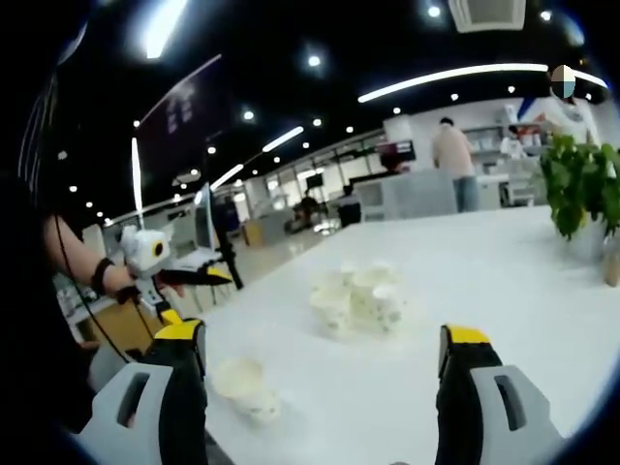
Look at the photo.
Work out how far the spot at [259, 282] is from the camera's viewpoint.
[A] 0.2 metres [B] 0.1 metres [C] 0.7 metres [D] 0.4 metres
C
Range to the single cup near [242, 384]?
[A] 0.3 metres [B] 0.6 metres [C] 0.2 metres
C
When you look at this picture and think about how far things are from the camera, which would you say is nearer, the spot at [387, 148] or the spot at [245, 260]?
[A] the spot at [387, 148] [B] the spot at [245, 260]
A
